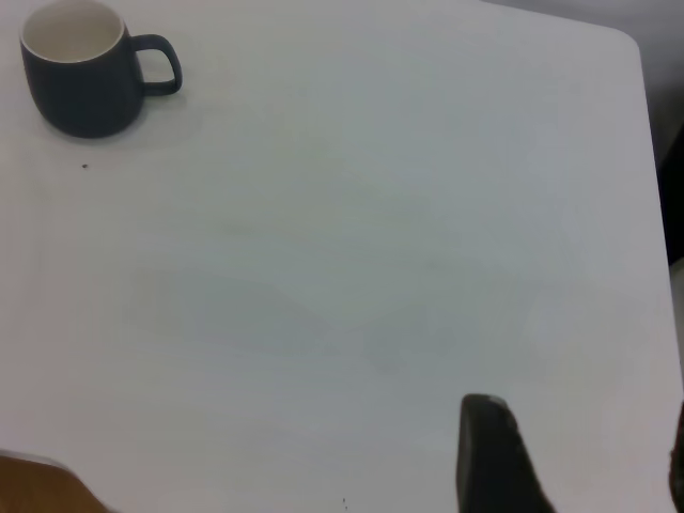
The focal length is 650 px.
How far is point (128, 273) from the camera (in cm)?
50.4
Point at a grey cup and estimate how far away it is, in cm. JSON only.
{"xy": [84, 68], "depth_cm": 49.9}
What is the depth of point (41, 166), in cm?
54.5
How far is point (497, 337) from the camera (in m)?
0.507
